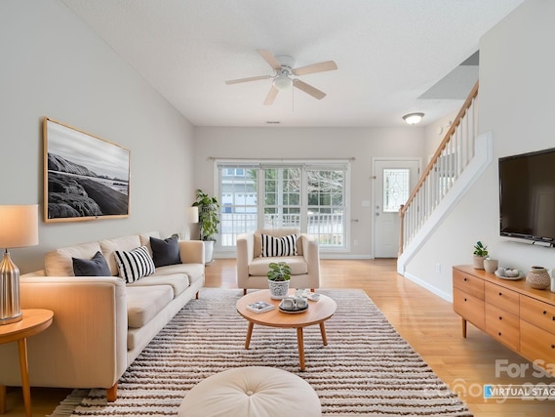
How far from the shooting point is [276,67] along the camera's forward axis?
3016 millimetres

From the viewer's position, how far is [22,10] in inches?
83.2

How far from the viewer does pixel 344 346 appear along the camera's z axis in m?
2.44

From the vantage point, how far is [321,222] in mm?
6355

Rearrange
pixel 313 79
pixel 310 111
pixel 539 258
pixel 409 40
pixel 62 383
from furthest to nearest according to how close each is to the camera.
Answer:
pixel 310 111
pixel 313 79
pixel 409 40
pixel 539 258
pixel 62 383

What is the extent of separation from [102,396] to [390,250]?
18.5 feet

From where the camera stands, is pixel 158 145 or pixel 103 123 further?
pixel 158 145

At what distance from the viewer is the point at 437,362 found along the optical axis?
2.20m

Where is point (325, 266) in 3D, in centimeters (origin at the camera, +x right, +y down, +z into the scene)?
(90, 108, 553)

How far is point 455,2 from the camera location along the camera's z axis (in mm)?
2399

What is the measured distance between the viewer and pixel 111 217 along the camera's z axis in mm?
3187

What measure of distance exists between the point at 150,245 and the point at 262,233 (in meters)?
1.48

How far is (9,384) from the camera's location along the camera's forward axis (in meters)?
1.77

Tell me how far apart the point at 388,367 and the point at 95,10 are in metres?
3.73

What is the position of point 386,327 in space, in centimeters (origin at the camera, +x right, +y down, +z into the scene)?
(104, 113, 278)

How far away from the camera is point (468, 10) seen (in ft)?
8.18

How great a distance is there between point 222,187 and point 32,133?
13.9 ft

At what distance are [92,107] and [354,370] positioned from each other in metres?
3.26

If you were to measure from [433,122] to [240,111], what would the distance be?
3837 millimetres

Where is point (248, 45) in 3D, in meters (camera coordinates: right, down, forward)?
(-0.30, -1.68, 3.05)

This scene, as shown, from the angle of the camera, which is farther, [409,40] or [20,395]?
[409,40]

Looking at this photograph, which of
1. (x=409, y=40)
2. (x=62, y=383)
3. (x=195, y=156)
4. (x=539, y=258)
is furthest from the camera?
(x=195, y=156)
